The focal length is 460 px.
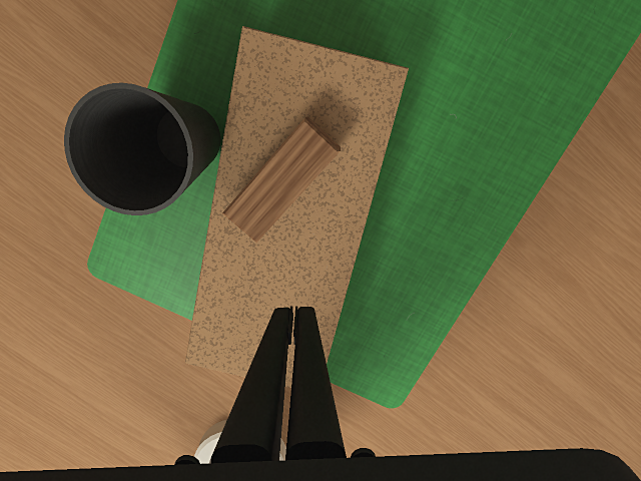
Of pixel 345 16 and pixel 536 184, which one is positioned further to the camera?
pixel 536 184

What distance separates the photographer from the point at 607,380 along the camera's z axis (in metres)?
0.41

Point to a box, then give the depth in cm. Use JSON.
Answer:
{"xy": [317, 217], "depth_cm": 31.0}

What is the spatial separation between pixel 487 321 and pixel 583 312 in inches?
3.19

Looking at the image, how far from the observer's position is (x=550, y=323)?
1.313 ft

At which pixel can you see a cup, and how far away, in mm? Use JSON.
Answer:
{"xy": [137, 146], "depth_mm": 337}

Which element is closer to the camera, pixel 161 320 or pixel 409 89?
pixel 409 89

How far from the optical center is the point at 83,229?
0.40m

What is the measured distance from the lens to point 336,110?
28.9 centimetres

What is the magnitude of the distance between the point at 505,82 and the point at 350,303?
21.5cm

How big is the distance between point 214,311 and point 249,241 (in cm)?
6.1

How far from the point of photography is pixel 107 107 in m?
0.28

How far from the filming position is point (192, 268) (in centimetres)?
40.0

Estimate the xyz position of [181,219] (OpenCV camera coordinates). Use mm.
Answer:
(-117, -17, 388)

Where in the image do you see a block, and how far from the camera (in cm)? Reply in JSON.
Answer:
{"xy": [282, 179], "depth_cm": 27.5}

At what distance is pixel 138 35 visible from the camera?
0.35 meters

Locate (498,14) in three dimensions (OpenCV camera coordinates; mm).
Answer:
(128, -163, 331)

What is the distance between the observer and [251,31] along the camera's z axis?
0.28 metres

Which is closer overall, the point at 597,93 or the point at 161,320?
the point at 597,93

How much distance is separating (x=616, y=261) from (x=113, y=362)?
0.45 metres
